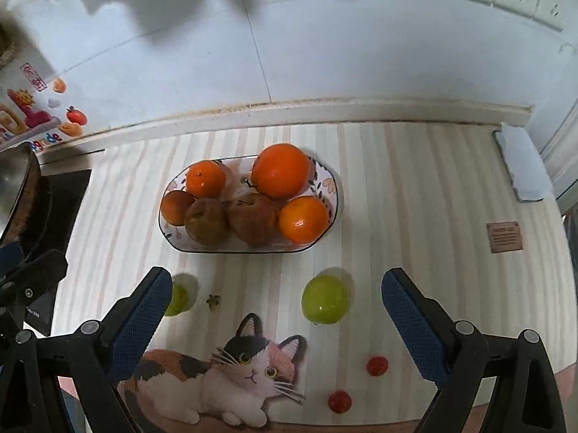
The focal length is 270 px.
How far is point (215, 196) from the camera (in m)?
0.406
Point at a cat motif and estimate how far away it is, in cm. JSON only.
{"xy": [252, 371], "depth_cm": 29.8}
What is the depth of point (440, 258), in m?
0.323
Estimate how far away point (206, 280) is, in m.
0.371
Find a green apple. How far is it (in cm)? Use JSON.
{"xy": [325, 295], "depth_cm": 29.1}
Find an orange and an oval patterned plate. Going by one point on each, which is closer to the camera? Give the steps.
Orange: pixel (303, 220), depth ≈ 32.4 cm
Oval patterned plate: pixel (320, 186), depth ≈ 39.4 cm
Depths: 32.4 < 39.4
Answer: orange
